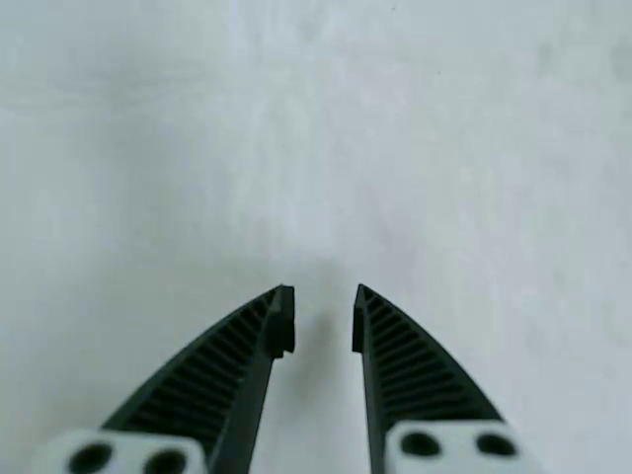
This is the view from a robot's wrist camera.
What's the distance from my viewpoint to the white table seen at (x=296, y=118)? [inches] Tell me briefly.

Approximately 6 inches.

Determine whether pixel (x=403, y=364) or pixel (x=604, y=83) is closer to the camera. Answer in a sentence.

The closer one is pixel (x=403, y=364).

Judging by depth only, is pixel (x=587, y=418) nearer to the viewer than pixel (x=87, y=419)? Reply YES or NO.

YES

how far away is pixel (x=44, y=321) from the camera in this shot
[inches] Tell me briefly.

Maybe 7 inches.

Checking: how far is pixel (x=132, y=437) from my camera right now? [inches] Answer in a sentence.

It's roughly 3 inches from the lens.

